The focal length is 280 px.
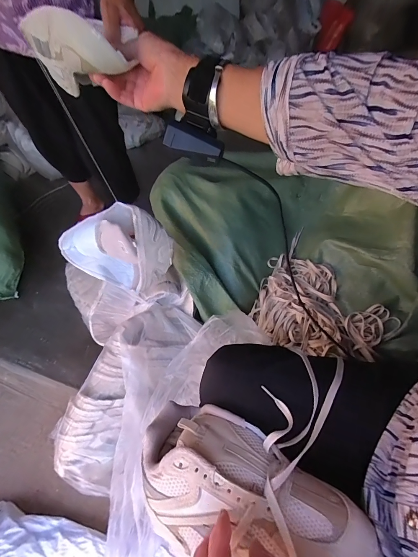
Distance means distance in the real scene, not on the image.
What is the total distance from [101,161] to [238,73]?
0.737 metres

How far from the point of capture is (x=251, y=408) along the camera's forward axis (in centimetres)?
33.3

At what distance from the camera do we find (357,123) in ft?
0.755

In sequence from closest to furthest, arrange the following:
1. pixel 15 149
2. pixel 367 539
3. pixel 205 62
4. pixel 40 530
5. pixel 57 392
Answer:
1. pixel 367 539
2. pixel 205 62
3. pixel 40 530
4. pixel 57 392
5. pixel 15 149

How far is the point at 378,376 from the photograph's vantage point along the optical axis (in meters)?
0.416

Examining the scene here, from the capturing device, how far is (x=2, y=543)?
1.791 feet

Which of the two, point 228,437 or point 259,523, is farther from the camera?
point 228,437

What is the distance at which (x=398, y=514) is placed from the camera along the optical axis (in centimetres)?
24.6

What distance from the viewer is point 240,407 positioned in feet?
1.100

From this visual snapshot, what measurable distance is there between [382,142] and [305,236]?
623mm

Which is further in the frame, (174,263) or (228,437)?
(174,263)

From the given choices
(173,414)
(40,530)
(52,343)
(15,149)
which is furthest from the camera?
(15,149)

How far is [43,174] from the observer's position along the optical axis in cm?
152.6

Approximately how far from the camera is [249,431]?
31.6 cm

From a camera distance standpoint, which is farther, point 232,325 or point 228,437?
point 232,325

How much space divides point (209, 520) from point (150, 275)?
391mm

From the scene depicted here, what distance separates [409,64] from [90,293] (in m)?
0.813

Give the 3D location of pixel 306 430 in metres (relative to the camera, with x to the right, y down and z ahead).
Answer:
(0.108, 0.169, 0.313)

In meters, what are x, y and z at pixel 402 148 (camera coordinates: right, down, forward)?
(0.146, -0.098, 0.213)

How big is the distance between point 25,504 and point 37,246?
96.5 cm

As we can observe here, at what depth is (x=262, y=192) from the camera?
32.76 inches

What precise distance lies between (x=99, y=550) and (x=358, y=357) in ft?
2.233

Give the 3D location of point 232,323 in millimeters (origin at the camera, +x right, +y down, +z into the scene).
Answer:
(55, 104, 655)
